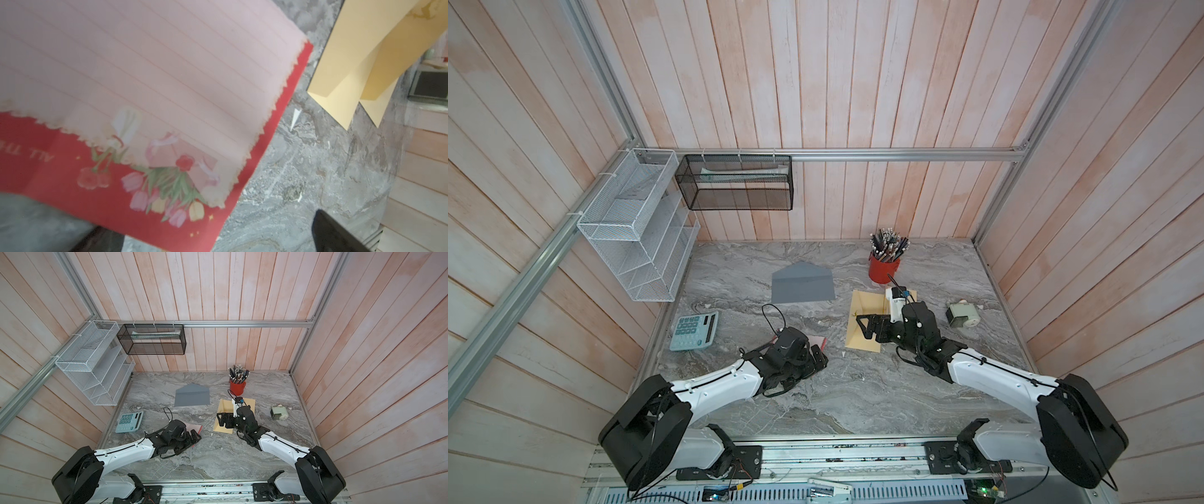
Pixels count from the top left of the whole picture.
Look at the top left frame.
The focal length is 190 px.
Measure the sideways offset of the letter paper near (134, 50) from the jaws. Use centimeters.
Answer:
3.7 cm to the left
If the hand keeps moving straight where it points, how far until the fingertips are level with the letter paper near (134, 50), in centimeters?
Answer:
2.2 cm
